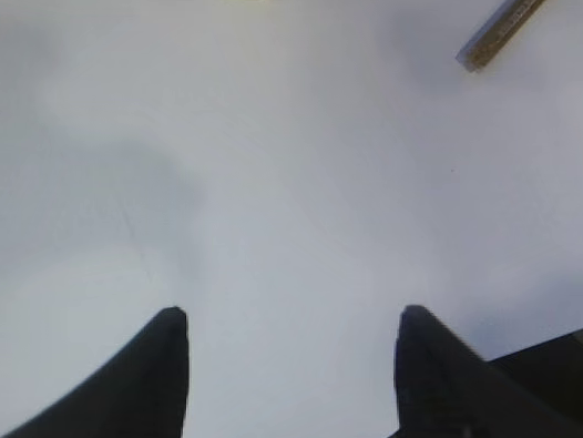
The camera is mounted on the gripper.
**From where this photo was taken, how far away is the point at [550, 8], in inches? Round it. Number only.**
13

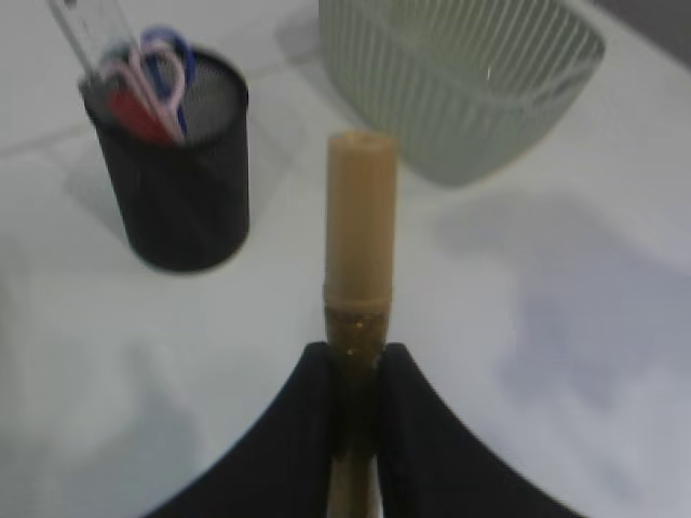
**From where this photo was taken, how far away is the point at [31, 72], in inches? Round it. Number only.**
16

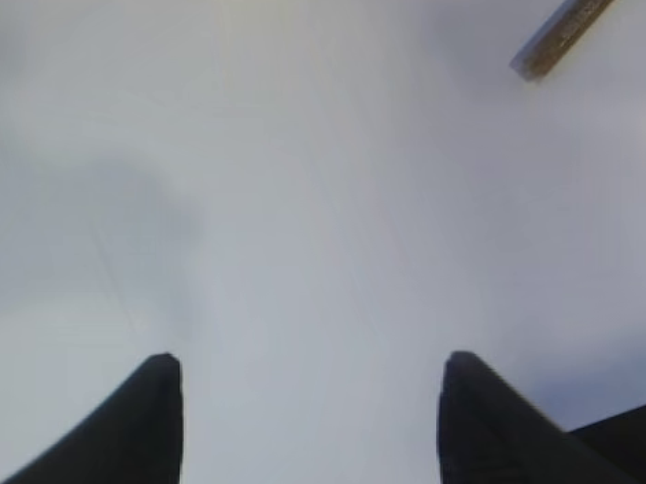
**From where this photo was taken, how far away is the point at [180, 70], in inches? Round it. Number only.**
13

